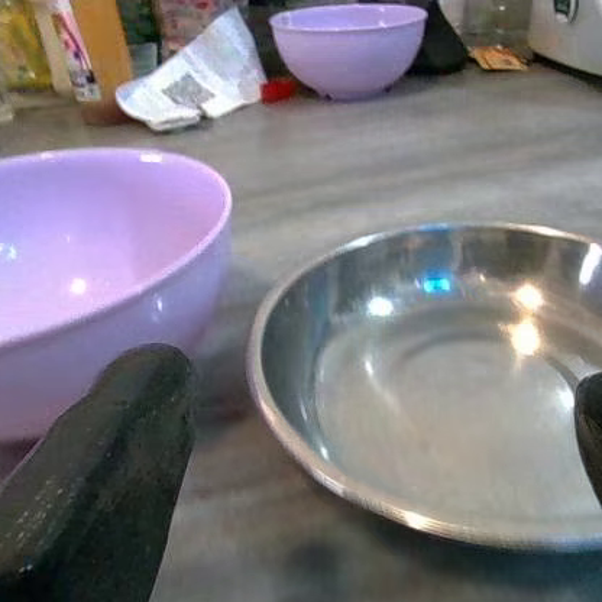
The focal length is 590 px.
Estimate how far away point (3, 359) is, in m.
0.143
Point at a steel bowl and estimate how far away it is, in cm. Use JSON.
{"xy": [420, 358], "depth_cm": 21.7}
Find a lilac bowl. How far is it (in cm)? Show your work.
Position in the image: (349, 51)
Endpoints: (281, 55), (418, 48)
Apparent span = sqrt((418 - 281)^2 + (55 - 48)^2) = 137 px
True span: about 11.8 cm
Distance from the camera = focal length * true span / apparent span = 590 * 11.8 / 137 = 50.8 cm
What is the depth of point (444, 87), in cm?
53.7
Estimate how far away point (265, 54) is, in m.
0.540
